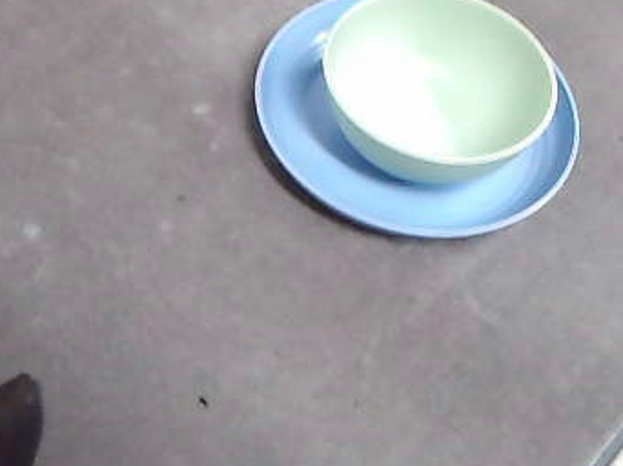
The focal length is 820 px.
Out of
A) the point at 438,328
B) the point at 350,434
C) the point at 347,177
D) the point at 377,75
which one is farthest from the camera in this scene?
the point at 377,75

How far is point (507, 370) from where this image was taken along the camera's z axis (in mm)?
429

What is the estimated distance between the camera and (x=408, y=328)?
0.44 metres

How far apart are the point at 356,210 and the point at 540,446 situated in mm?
157

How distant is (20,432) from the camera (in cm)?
12.0

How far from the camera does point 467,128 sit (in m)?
0.51

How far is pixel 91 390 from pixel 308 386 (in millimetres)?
104

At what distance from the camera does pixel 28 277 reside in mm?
437

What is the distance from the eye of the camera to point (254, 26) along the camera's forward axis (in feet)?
1.82

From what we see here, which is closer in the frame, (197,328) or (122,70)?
(197,328)

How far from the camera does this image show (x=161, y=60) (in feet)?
1.73

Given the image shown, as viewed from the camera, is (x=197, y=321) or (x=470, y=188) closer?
(x=197, y=321)

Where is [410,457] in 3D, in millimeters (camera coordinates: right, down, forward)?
(48, 108, 401)

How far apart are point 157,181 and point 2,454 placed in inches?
14.59

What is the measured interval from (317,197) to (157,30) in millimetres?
176

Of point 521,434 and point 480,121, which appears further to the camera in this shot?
point 480,121

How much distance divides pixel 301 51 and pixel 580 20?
0.701ft

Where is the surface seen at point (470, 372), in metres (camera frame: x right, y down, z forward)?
(0.082, 0.072, 0.427)

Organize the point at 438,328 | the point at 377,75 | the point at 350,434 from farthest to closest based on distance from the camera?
the point at 377,75 → the point at 438,328 → the point at 350,434

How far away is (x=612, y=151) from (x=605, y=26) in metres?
0.12

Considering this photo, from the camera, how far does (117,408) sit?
403 millimetres

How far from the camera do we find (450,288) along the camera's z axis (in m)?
0.45

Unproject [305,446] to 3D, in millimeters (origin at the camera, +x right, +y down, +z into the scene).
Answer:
(-3, 102, 400)
